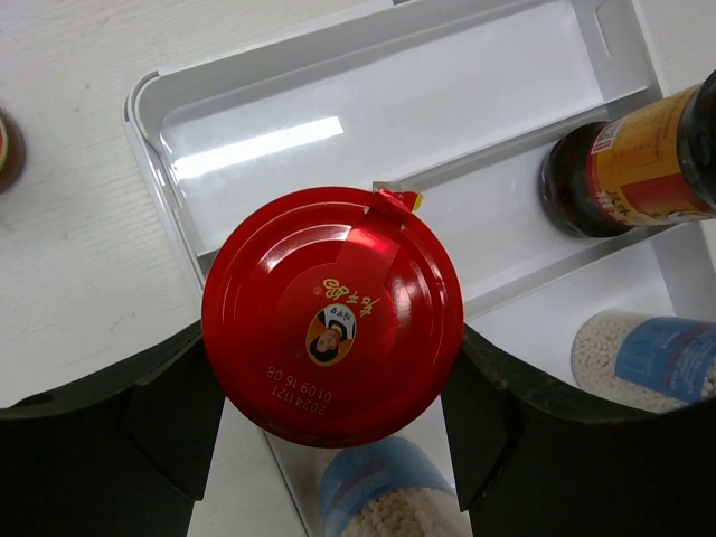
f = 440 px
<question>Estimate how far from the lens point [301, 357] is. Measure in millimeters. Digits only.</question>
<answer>107</answer>
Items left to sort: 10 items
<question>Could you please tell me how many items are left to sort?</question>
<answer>10 items</answer>
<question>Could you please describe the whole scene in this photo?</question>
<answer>A black gripper holds a jar with a shiny red lid, seen from above, over a pale surface. Beneath it is a white tray with compartments, where a dark bottle with an orange and red label and two clear containers of small pale pieces with blue labels are lying. Part of another round, brownish-red object shows at the left edge.</answer>
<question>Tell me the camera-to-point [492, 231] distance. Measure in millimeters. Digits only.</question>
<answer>261</answer>
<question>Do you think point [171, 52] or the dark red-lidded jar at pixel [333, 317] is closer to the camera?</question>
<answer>dark red-lidded jar at pixel [333, 317]</answer>
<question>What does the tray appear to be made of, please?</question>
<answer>It seems to be made of smooth, glossy plastic.</answer>
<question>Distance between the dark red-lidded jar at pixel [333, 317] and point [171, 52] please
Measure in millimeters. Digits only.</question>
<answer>212</answer>
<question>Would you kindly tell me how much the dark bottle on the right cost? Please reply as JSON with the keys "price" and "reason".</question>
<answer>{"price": null, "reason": "The price cannot be told from the photo."}</answer>
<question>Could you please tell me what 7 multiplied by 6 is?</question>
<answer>It is 42.</answer>
